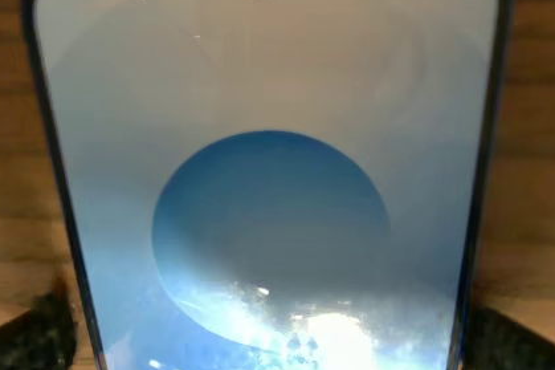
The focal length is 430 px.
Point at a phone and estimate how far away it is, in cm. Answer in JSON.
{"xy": [268, 78], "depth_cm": 6.8}
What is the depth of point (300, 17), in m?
0.066
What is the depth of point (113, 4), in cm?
6.6
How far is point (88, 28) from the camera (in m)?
0.067
